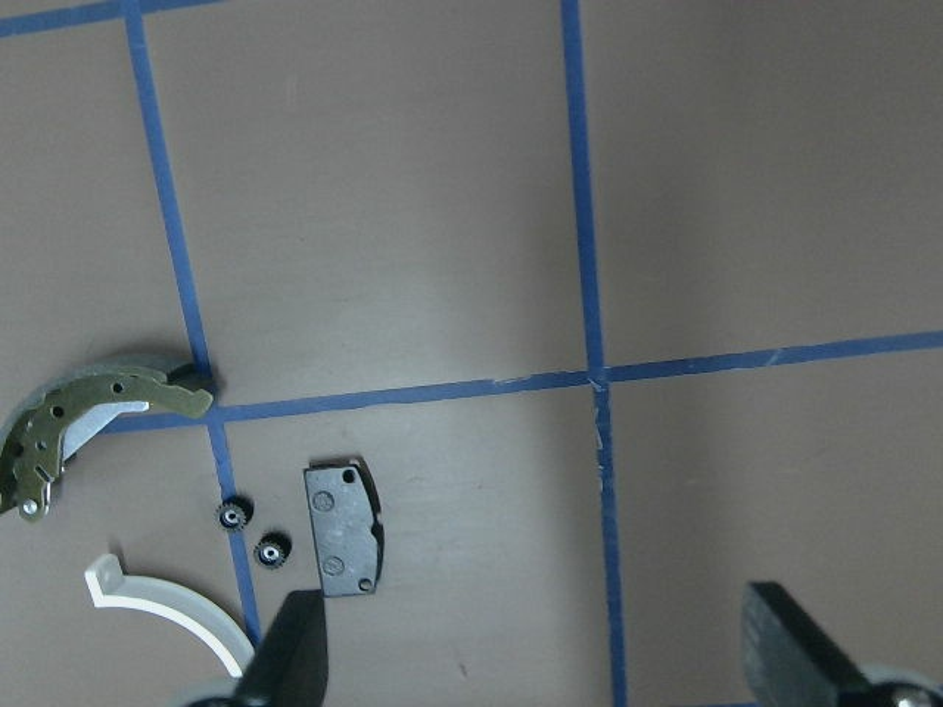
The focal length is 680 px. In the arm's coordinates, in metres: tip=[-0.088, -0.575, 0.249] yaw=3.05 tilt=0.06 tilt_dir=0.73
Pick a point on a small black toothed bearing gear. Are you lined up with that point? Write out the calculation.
Small black toothed bearing gear: at (233, 514)
Going straight down, the gripper lands at: (516, 384)
Gap right in the picture: about -0.180 m
Gap up in the picture: about -0.083 m
Picture right, in the arm's axes = (cos(yaw), sin(yaw)) = (cos(3.05), sin(3.05)) = (-0.996, 0.091)
Picture up, in the arm's axes = (-sin(yaw), cos(yaw)) = (-0.091, -0.996)
Move = gap right * picture right + gap up * picture up = -0.180 * (-0.996, 0.091) + (-0.083) * (-0.091, -0.996) = (0.187, 0.066) m
Target = tip + move = (-0.088, -0.575) + (0.187, 0.066) = (0.099, -0.509) m
Length of the move = sqrt(0.187^2 + 0.066^2) = 0.198 m
Lined up (within 0.02 m)? 0.198 >= 0.02, so no
